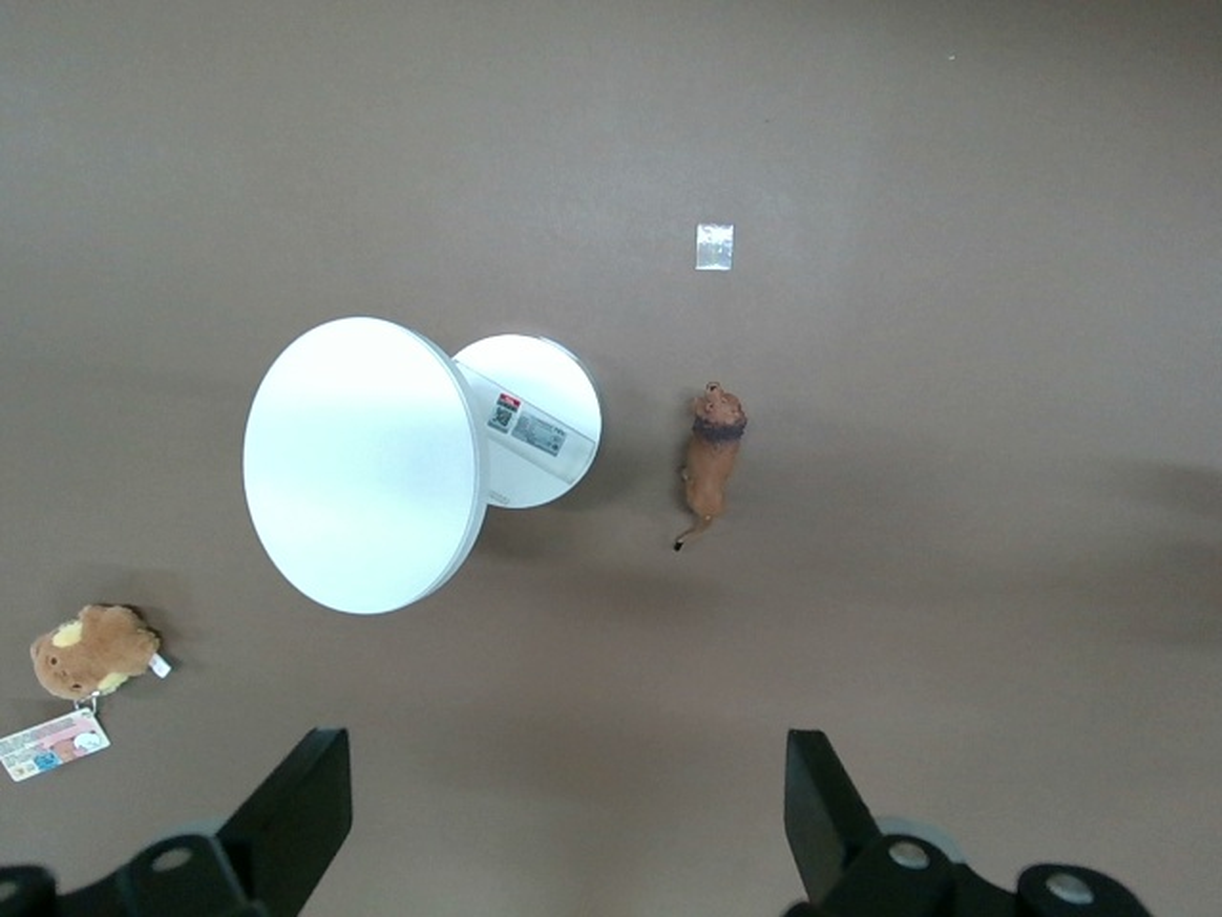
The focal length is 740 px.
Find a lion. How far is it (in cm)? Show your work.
Position in the image: (713, 461)
Edges: (683, 463), (731, 472)
Apparent span = sqrt((731 - 683)^2 + (472 - 463)^2) = 49 px
Physical span ≈ 3.3 cm
Distance = focal length * physical span / apparent span = 740 * 3.3 / 49 = 49.8 cm
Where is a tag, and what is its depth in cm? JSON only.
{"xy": [56, 744], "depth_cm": 58.4}
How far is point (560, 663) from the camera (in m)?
0.566
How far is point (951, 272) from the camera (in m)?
0.505
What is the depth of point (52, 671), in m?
0.538
